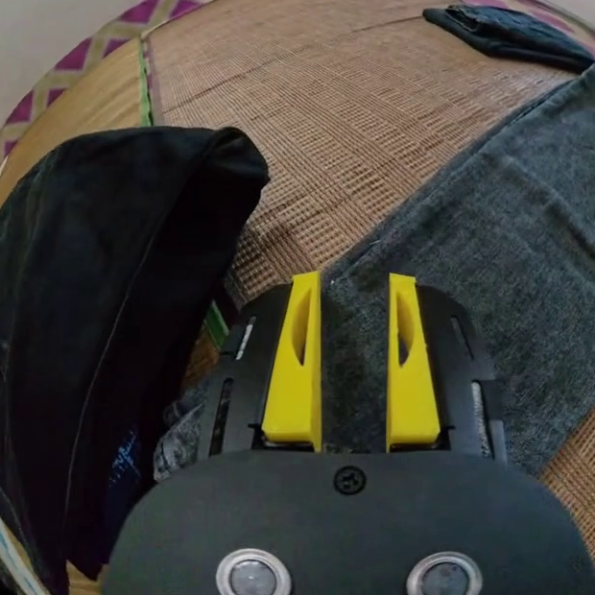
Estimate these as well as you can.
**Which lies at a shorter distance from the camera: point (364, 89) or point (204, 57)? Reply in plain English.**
Point (364, 89).

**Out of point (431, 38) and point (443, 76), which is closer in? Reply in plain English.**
I'd say point (443, 76).

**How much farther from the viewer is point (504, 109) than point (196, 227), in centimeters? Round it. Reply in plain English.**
4 cm more distance.

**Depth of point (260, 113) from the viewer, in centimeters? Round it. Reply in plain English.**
34 cm from the camera.

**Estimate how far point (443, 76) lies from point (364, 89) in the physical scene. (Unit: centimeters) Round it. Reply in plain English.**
Roughly 14 cm in a straight line.

